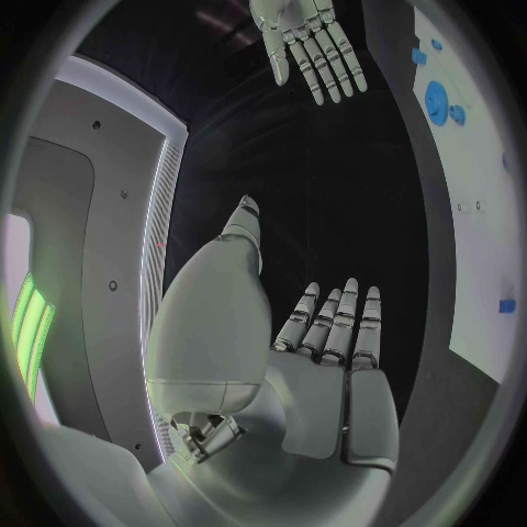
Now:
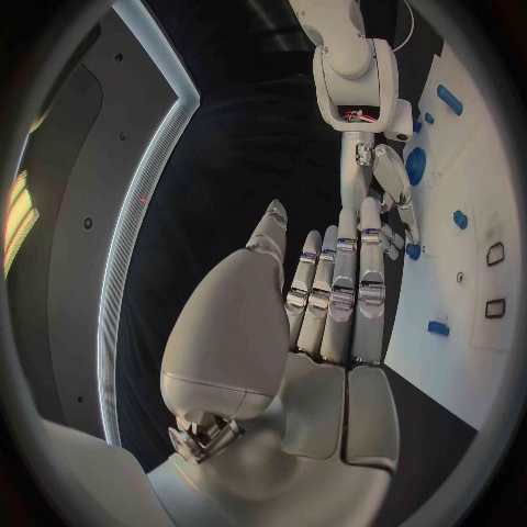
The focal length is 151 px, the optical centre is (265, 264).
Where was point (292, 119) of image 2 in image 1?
[282, 105]
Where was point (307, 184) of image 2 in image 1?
[318, 166]
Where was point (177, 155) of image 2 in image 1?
[180, 189]
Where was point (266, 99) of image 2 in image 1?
[250, 98]
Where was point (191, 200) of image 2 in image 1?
[205, 228]
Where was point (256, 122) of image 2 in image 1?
[247, 125]
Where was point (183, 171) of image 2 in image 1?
[191, 203]
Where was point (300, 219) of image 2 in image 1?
[320, 206]
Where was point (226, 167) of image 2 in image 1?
[230, 182]
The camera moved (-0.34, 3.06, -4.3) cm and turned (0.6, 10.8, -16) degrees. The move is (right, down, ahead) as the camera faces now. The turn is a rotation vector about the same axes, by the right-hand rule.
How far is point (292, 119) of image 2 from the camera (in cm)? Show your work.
Match in image 1: (282, 105)
Lens distortion: too large to triangulate
Depth ≈ 70.4 cm
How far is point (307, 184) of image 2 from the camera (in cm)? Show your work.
Match in image 1: (318, 166)
Lens distortion: too large to triangulate
Depth ≈ 62.1 cm
